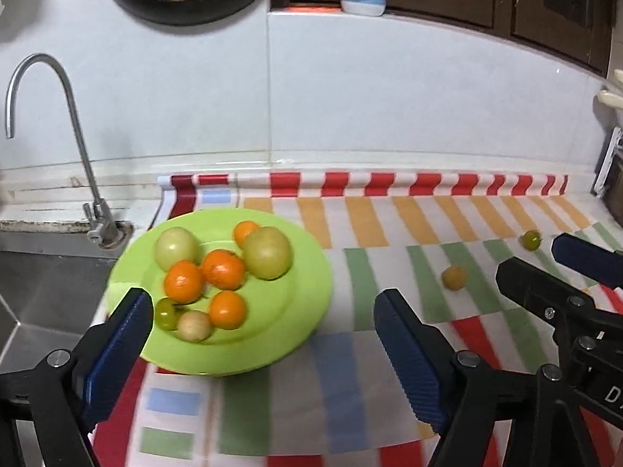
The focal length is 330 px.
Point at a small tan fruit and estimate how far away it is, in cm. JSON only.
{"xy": [193, 326], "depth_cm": 25.1}
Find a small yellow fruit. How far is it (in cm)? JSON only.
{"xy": [455, 277], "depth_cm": 29.2}
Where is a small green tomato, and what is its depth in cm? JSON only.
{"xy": [530, 239], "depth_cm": 32.9}
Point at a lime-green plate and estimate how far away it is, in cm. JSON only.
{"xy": [303, 294], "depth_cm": 29.4}
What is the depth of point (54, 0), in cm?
31.1
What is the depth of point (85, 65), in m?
0.371
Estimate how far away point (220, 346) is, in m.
0.252
